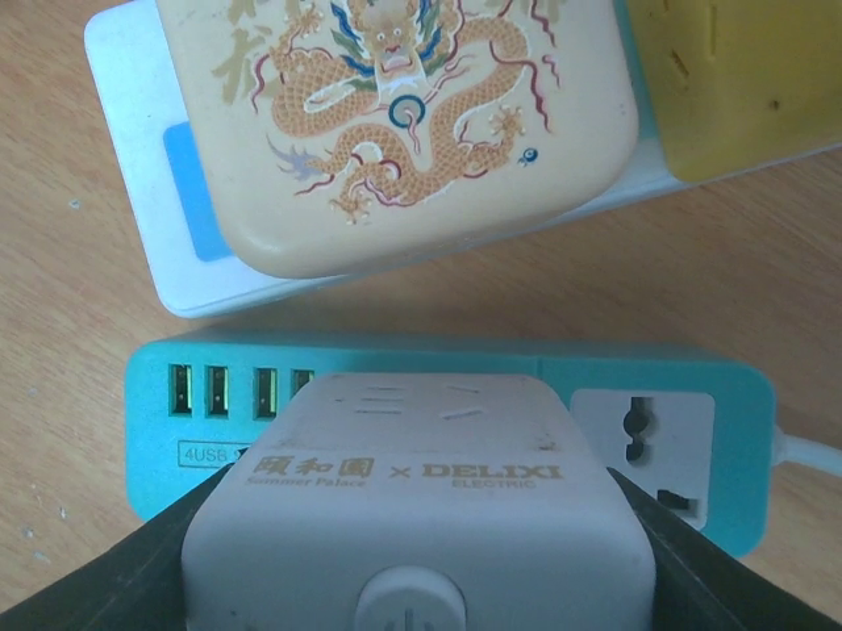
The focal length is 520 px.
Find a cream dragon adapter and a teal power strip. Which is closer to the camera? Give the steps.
Cream dragon adapter: at (375, 134), depth ≈ 6.4 cm
Teal power strip: at (205, 391), depth ≈ 12.9 cm
Depths: 6.4 < 12.9
Closer: cream dragon adapter
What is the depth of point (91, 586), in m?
0.054
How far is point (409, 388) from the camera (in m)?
0.104
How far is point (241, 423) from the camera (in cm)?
12.8
